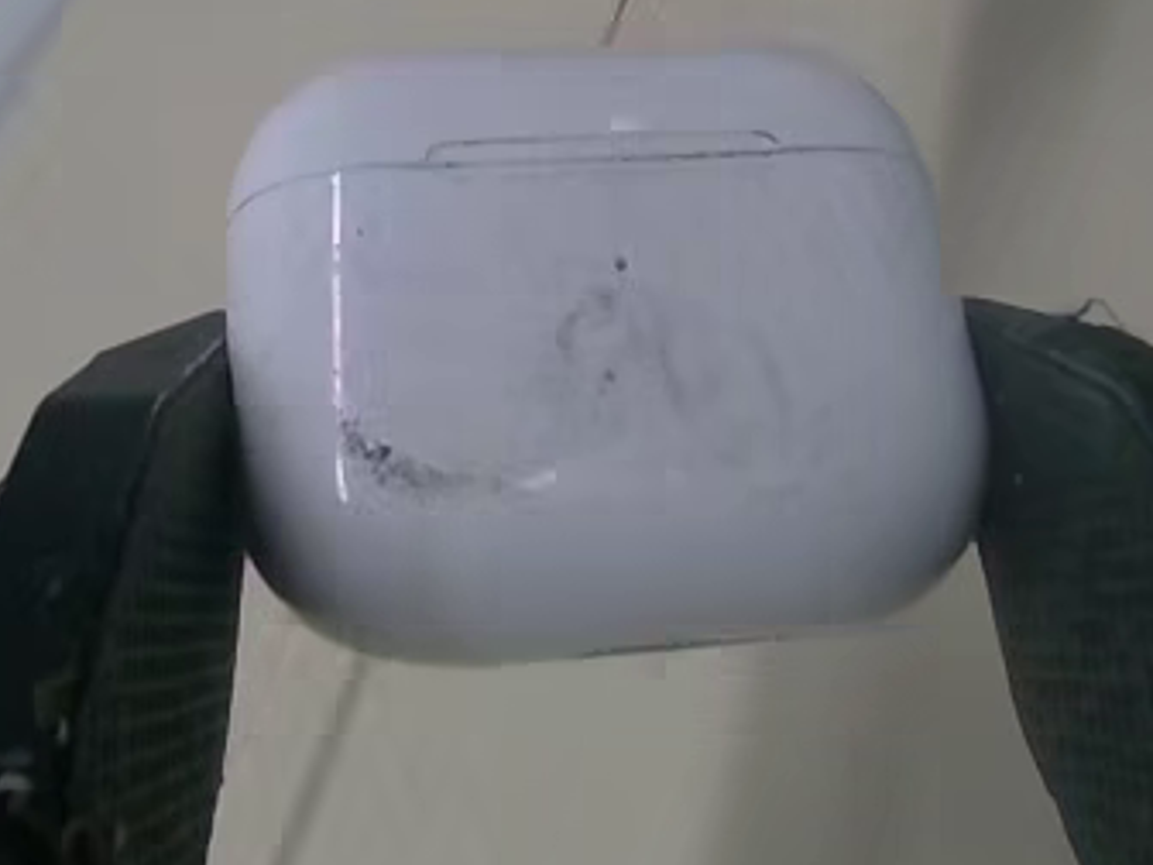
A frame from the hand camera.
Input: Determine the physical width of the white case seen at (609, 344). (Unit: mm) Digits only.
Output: 49
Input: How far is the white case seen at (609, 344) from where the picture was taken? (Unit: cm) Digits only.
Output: 8.3
